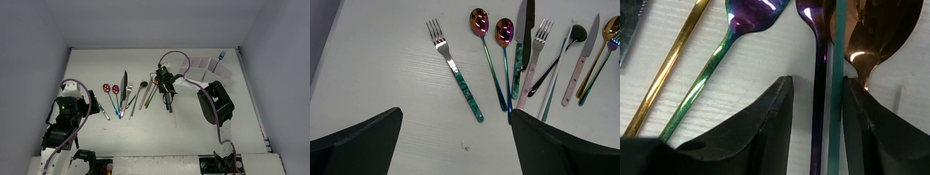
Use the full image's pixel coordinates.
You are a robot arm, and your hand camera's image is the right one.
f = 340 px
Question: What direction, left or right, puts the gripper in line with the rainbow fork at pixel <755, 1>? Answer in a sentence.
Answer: Relative to the gripper, the rainbow fork at pixel <755, 1> is on the left.

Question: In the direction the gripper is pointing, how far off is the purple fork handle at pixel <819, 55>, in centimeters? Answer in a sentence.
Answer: Depth-wise, along the approach, the purple fork handle at pixel <819, 55> lies in front of the fingers by 0.8cm.

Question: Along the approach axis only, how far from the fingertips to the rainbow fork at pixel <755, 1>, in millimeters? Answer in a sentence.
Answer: Moving straight along its axis, the tool tip reaches the level of the rainbow fork at pixel <755, 1> after 21mm.

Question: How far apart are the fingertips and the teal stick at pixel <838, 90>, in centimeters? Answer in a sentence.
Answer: The teal stick at pixel <838, 90> is located 1.0cm from the end effector's fingertips.

